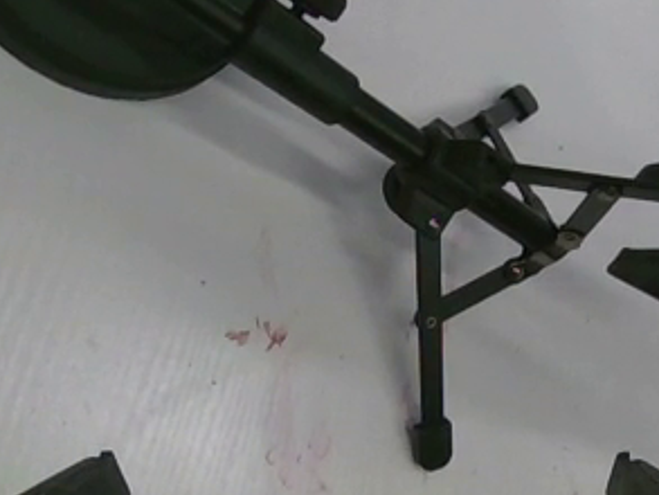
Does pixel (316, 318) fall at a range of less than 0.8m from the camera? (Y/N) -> Y
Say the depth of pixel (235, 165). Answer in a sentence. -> As far as I can tell, pixel (235, 165) is 0.331m from the camera.
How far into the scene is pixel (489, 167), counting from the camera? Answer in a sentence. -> As far as I can tell, pixel (489, 167) is 0.313m from the camera.
